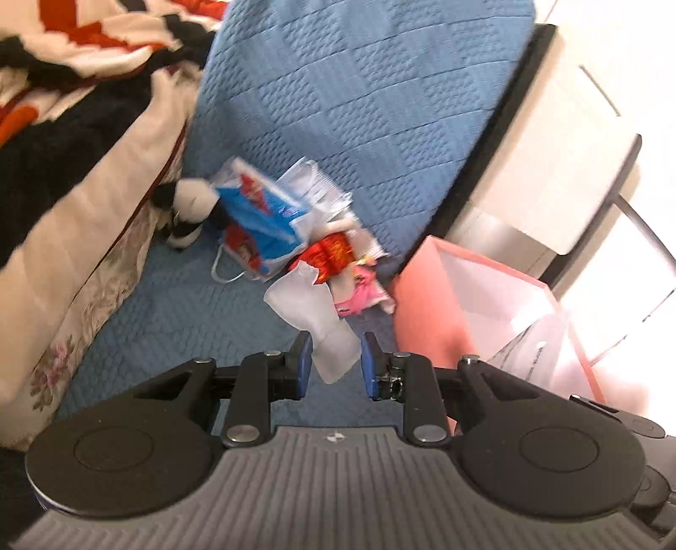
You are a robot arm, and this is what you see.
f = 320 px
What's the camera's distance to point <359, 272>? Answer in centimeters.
45.3 centimeters.

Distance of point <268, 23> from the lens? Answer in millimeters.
290 millimeters.

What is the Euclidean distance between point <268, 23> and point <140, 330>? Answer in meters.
0.377 meters.

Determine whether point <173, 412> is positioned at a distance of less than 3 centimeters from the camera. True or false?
False.

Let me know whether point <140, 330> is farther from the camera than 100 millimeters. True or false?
True.

